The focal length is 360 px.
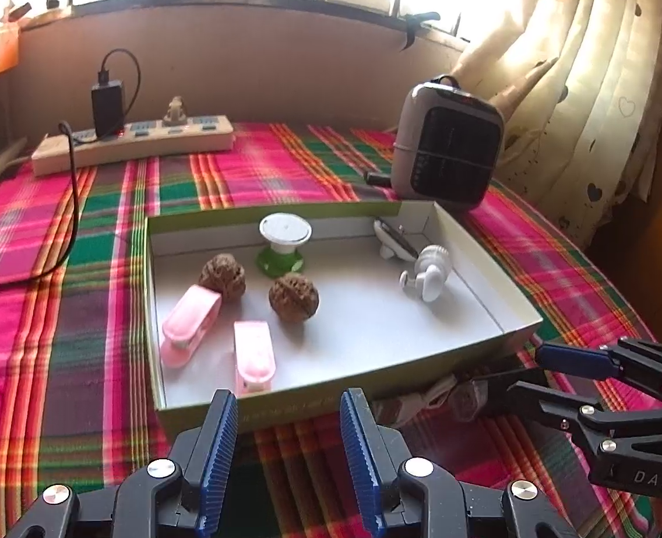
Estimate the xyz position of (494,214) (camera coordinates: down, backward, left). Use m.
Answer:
(-0.075, -0.431, -0.213)

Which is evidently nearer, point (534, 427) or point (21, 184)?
point (534, 427)

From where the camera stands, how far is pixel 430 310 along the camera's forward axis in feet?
0.818

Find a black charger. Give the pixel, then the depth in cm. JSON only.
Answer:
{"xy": [107, 107], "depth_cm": 32.8}

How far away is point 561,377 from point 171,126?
485 millimetres

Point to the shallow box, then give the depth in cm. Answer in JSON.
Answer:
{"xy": [492, 285], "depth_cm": 25.7}

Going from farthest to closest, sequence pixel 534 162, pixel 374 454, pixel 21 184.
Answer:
pixel 534 162 > pixel 21 184 > pixel 374 454

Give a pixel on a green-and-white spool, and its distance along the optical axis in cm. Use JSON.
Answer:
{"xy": [284, 244], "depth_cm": 22.4}

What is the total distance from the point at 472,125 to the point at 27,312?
41.4 centimetres

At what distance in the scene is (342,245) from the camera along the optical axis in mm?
286

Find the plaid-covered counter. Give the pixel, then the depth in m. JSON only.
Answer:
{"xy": [14, 355], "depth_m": 0.146}

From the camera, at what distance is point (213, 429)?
87 mm

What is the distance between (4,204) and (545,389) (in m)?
0.482

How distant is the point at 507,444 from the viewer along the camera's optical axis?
17.6 centimetres

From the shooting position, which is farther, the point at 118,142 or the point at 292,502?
the point at 118,142

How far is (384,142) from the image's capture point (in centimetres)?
56.1

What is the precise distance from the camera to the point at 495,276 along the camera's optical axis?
0.254 metres

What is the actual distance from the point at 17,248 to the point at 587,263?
2.117 ft

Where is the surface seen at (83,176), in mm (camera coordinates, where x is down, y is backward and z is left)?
(-112, -320, 269)

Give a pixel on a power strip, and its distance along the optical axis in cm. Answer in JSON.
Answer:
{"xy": [136, 142], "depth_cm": 35.4}

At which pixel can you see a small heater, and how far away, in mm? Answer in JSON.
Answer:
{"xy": [451, 145], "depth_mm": 339}

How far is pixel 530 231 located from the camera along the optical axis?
1.384ft

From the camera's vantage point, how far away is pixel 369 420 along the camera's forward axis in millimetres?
97
